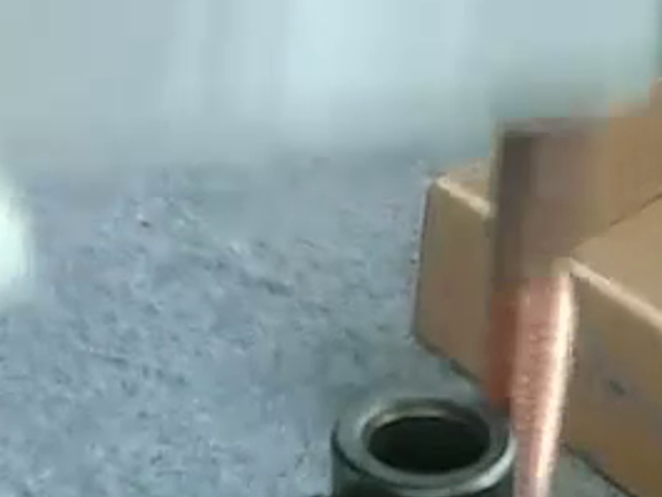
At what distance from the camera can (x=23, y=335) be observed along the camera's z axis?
0.311 meters

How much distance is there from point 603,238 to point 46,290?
0.170 metres

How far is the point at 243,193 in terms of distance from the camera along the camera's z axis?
0.370 m

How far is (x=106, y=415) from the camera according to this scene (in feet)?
0.942

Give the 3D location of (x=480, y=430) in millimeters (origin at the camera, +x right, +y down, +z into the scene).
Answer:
(15, 19, 114)

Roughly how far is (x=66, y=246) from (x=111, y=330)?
1.63 inches

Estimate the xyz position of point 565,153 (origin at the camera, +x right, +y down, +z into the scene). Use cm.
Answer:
(2.4, -1.0, 11.7)

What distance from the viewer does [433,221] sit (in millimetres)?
289

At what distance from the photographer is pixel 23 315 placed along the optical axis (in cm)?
31.7

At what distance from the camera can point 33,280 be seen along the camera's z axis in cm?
32.9

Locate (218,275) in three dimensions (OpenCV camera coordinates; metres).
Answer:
(-0.032, 0.008, 0.335)

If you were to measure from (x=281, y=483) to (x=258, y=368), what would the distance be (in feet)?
0.137

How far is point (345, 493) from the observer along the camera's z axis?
110mm

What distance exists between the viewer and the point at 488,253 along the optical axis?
0.277 m

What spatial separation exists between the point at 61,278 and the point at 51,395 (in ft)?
0.158

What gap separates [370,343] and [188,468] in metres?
0.065

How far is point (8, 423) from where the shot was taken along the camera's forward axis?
28.4cm
